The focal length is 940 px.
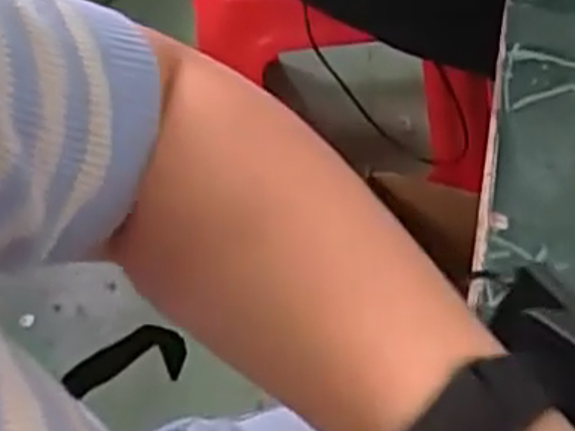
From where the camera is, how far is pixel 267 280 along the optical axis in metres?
0.337

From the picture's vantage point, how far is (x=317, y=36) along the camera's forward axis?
0.955 metres

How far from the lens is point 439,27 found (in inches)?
28.37

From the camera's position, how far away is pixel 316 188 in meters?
0.328

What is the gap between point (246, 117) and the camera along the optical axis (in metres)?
0.337

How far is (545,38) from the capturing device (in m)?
0.465

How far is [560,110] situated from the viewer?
17.48 inches

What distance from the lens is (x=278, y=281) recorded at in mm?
334

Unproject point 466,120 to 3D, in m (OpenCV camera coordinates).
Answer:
(0.182, -0.096, 0.940)

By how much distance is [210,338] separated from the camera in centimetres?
35.6
